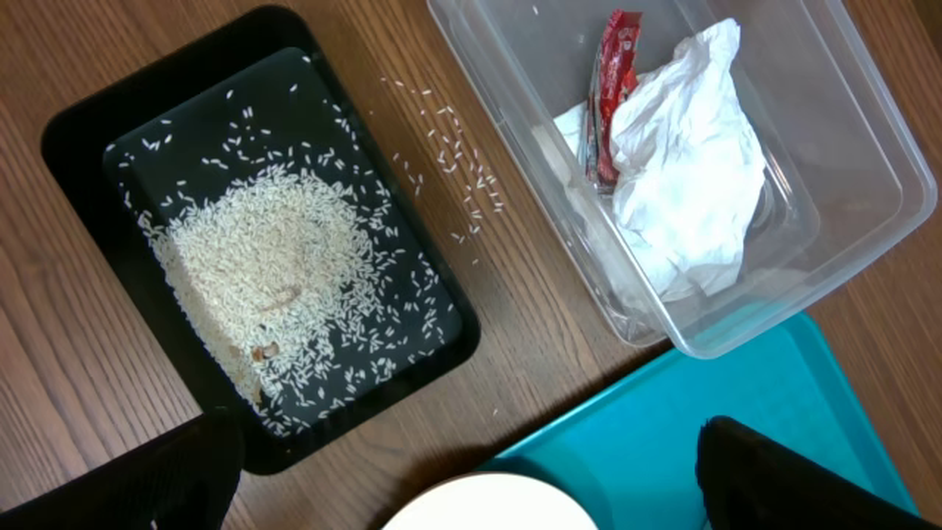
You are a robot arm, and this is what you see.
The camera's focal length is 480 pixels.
How far left/right must the TCP travel to sit in line with the black tray at (122,112)?
[A] left by 23.6 centimetres
[B] right by 23.6 centimetres
Answer: A
What is the projected distance from the fingertips to the black tray at (122,112) along the approach direction?
[A] 38.3 centimetres
[B] 26.1 centimetres
[C] 17.8 centimetres
Answer: B
vertical offset, wrist-cam image, gripper line to the black tray at (122,112)
[A] up by 2.5 centimetres
[B] down by 2.5 centimetres
Answer: A
